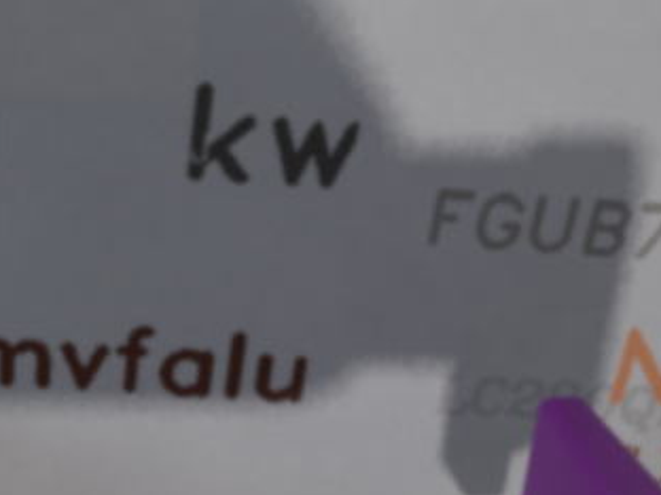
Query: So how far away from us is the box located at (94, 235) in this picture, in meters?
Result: 0.125
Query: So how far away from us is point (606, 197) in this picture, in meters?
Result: 0.133
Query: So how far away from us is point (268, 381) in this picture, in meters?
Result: 0.135
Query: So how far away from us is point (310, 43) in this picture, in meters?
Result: 0.120
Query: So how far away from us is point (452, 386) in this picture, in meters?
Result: 0.139
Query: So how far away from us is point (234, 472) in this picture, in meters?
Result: 0.139
